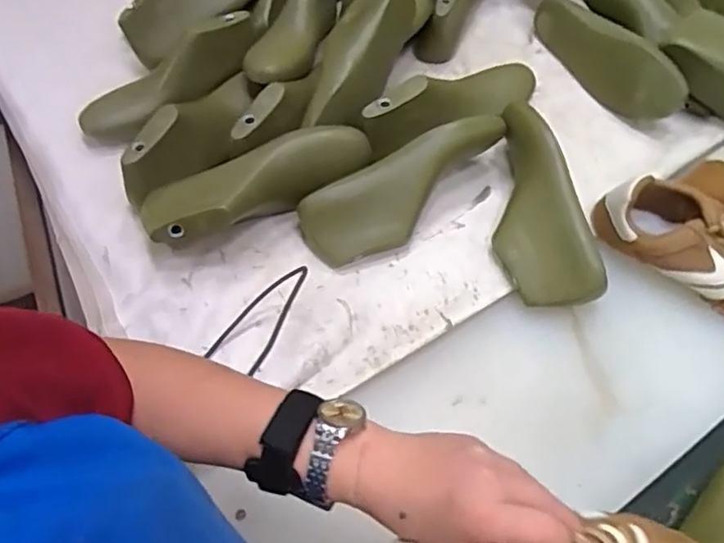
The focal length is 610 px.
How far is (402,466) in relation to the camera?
356 millimetres

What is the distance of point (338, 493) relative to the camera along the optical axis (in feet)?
1.19

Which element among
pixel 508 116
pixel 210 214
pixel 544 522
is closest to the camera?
pixel 544 522

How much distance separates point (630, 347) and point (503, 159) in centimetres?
28.3

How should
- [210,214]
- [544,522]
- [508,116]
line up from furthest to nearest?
[508,116] → [210,214] → [544,522]

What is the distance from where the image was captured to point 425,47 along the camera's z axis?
869 millimetres

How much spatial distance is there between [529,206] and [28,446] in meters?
0.56

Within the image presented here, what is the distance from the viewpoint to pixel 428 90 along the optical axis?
2.396 feet

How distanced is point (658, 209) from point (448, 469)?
479mm

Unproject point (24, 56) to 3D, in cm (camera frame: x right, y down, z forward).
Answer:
(-89.9, -57.2, 159.6)

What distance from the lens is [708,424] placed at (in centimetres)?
60.8

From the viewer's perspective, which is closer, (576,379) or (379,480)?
(379,480)

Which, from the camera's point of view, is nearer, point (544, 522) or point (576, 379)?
point (544, 522)

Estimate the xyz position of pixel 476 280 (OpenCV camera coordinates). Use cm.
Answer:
(12.9, 1.1, 68.3)

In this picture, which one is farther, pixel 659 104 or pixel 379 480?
pixel 659 104

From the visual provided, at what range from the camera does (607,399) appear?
0.62m

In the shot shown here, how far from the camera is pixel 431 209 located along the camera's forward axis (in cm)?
73.9

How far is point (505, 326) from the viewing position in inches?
25.72

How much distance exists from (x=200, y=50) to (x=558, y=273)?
20.82 inches

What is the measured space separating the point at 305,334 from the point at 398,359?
3.95 inches

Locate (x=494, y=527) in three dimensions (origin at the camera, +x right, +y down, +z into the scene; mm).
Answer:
(71, 139, 330)

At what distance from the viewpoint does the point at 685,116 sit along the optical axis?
818mm

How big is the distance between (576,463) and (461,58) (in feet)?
1.90
